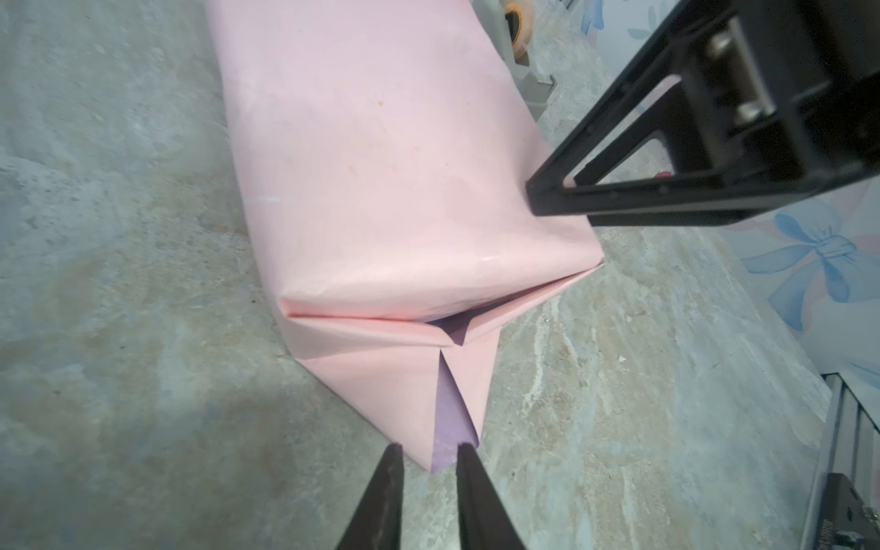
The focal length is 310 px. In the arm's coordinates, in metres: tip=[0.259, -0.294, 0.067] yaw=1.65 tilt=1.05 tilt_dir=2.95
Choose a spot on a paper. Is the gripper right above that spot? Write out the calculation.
Paper: pixel (382, 166)
Where the gripper would land: (382, 458)
Offset right in the picture: about -0.031 m
Offset up in the picture: about 0.080 m
Picture right, in the arm's axes = (cos(yaw), sin(yaw)) = (cos(1.65), sin(1.65)) = (-0.079, 0.997)
Picture up, in the arm's axes = (-sin(yaw), cos(yaw)) = (-0.997, -0.079)
Move = offset right * picture right + offset up * picture up = -0.031 * (-0.079, 0.997) + 0.080 * (-0.997, -0.079) = (-0.077, -0.037) m
Goal = tip + move = (0.259, -0.294) + (-0.077, -0.037) = (0.182, -0.331) m
Distance to move = sqrt((-0.077)^2 + (-0.037)^2) = 0.085 m
Lined up (within 0.02 m)? 0.085 >= 0.02, so no
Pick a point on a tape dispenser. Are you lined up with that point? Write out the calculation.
Tape dispenser: pixel (519, 24)
Where the gripper would land: (382, 458)
Offset right in the picture: about 0.084 m
Offset up in the picture: about 0.325 m
Picture right, in the arm's axes = (cos(yaw), sin(yaw)) = (cos(1.65), sin(1.65)) = (-0.079, 0.997)
Picture up, in the arm's axes = (-sin(yaw), cos(yaw)) = (-0.997, -0.079)
Move = offset right * picture right + offset up * picture up = 0.084 * (-0.079, 0.997) + 0.325 * (-0.997, -0.079) = (-0.331, 0.058) m
Goal = tip + move = (0.259, -0.294) + (-0.331, 0.058) = (-0.072, -0.236) m
Distance to move = sqrt((-0.331)^2 + 0.058^2) = 0.336 m
Lined up (within 0.02 m)? 0.336 >= 0.02, so no
